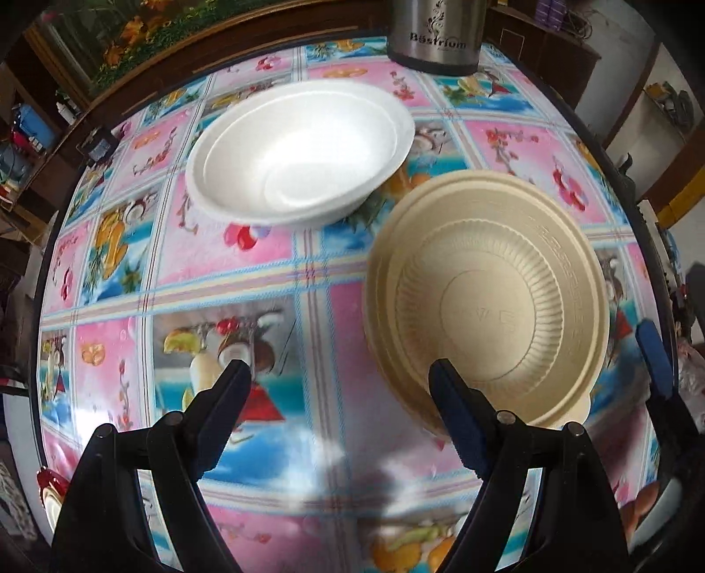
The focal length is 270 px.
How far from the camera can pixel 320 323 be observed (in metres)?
0.164

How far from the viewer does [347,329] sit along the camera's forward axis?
0.161 metres

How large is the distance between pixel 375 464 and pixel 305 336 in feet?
0.295

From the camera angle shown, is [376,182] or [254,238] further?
[254,238]

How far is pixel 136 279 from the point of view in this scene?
0.644ft

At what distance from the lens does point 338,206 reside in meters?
0.124

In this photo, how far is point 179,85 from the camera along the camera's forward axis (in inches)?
12.62

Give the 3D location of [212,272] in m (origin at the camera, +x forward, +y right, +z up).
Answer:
(0.185, -0.093, 0.012)

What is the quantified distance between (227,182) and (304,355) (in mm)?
133

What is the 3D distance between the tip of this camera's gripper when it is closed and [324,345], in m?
0.030

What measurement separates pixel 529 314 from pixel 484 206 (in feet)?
0.231

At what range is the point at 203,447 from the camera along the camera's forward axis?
65 mm

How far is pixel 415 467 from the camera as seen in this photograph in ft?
0.426

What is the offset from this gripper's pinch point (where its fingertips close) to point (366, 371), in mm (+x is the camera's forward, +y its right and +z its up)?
(21, 16, -13)

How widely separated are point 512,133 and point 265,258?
0.260 meters

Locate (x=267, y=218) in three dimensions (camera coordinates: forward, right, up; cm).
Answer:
(12.4, -3.4, 3.3)

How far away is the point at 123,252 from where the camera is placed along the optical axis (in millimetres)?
210

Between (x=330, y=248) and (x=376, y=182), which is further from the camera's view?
(x=330, y=248)

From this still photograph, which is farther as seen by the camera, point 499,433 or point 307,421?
point 307,421

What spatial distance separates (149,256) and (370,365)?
209 millimetres

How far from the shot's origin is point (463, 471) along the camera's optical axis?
12.4cm

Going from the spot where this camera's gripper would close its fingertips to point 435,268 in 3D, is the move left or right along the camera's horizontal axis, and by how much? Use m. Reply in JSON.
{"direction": "right", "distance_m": 0.054}

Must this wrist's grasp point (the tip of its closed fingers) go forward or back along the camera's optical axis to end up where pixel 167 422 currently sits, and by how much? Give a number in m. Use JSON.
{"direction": "back", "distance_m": 0.065}

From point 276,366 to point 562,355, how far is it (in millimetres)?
174

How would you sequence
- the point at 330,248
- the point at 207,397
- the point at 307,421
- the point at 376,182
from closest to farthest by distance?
1. the point at 207,397
2. the point at 376,182
3. the point at 307,421
4. the point at 330,248

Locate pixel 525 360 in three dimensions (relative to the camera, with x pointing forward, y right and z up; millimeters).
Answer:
(128, 110, -42)

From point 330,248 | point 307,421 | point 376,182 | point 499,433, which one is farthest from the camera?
point 330,248
